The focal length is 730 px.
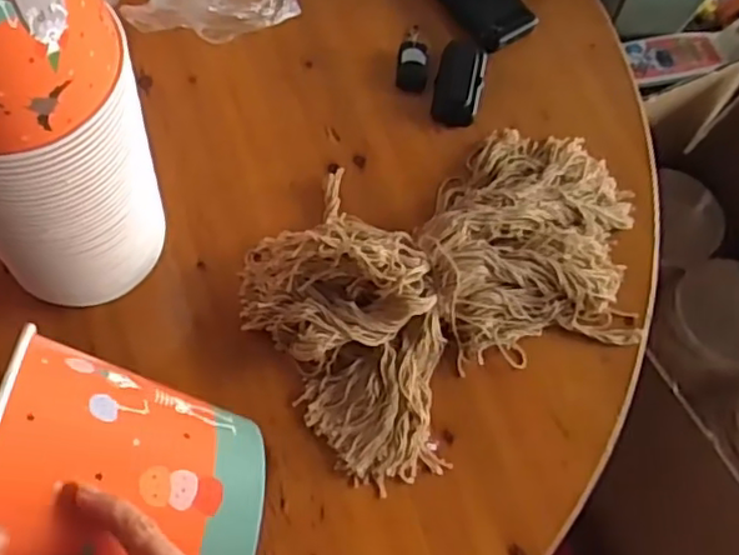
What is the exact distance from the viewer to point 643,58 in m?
1.808

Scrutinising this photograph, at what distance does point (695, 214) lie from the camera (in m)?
1.139

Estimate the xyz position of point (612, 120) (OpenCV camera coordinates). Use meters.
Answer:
(0.274, -0.180, 0.873)

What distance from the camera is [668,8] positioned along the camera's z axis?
1748 mm

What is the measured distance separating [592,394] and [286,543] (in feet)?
1.079

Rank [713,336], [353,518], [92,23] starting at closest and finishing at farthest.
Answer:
1. [92,23]
2. [353,518]
3. [713,336]

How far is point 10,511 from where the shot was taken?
0.292 meters

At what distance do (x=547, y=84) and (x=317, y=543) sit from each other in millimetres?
573

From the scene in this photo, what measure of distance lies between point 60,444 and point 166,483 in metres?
0.052

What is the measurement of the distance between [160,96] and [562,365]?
520 mm

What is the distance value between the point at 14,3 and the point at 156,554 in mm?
285

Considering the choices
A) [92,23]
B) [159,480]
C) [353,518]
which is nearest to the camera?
[159,480]

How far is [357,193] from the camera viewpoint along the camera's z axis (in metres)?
0.788

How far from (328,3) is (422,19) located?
114 mm

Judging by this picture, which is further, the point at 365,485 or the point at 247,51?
the point at 247,51

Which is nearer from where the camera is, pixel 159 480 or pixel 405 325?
pixel 159 480

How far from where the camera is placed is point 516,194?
765 millimetres

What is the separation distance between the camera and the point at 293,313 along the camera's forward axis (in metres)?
0.700

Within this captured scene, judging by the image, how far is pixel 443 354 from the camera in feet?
2.403

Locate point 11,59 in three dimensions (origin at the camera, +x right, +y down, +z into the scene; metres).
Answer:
(-0.202, -0.124, 0.387)

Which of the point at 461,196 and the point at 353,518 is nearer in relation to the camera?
the point at 353,518

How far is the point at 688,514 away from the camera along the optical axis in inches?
35.60

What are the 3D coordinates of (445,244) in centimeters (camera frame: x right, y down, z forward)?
(7.2, -3.3, 73.3)
